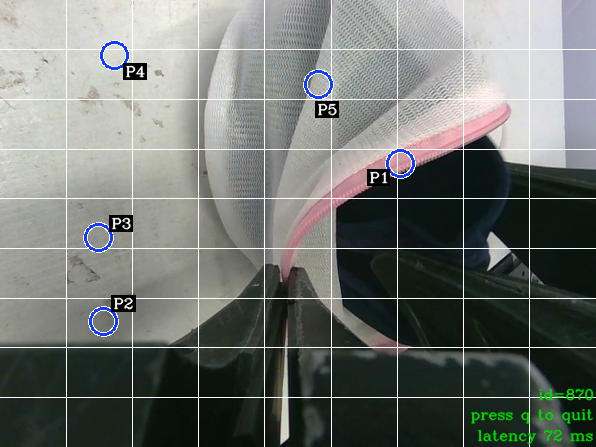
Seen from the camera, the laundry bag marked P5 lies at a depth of 5.8 inches.
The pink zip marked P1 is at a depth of 4.9 inches.
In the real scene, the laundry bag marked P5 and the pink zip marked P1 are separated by 1.8 inches, point to point.
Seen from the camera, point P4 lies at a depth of 6.8 inches.
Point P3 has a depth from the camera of 6.8 inches.
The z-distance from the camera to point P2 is 6.9 inches.
